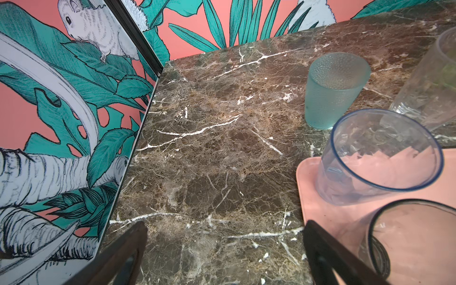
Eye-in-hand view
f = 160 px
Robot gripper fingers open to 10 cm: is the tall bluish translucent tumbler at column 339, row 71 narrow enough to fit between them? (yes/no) Yes.
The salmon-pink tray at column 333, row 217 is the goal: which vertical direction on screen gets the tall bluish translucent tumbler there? Down.
